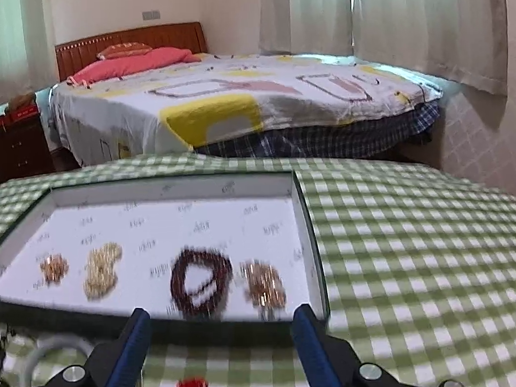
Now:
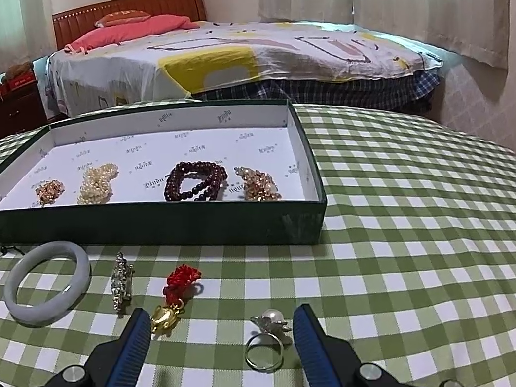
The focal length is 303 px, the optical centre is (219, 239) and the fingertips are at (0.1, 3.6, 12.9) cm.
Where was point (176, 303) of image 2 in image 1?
out of view
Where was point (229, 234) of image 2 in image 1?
[234, 337]
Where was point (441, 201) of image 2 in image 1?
[443, 280]
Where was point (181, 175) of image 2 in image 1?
[186, 264]
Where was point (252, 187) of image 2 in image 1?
[257, 289]
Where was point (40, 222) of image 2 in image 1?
[49, 316]
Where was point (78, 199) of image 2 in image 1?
[83, 286]
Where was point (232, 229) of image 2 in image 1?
[237, 334]
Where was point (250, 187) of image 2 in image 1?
[255, 289]
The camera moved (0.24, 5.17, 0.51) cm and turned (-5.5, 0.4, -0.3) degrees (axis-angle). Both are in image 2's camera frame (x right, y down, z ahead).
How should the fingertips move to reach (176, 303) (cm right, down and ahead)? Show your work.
Match in image 1: out of view, so can't triangulate
Depth ≈ 16.1 cm
Right of the camera = (x - centre x) * depth / focal length = (176 - 219) * 16.1 / 303 = -2.3 cm
Down from the camera = (y - centre y) * depth / focal length = (303 - 239) * 16.1 / 303 = 3.4 cm
From the fingertips = (right, down, depth) - fingertips = (-2.3, 3.4, 16.1) - (0.1, 3.6, 12.9) = (-2.4, -0.2, 3.2) cm
Between the fingers? no
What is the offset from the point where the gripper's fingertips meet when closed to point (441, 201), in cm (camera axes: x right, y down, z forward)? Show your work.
Match in image 1: (443, 280)
Lens distortion: too large to triangulate
Depth ≈ 21.7 cm
Right of the camera ≈ 20.1 cm
Down from the camera ≈ -3.4 cm
From the fingertips = (right, down, depth) - fingertips = (20.1, -3.4, 21.7) - (0.1, 3.6, 12.9) = (20.0, -7.0, 8.8) cm
Between the fingers? no
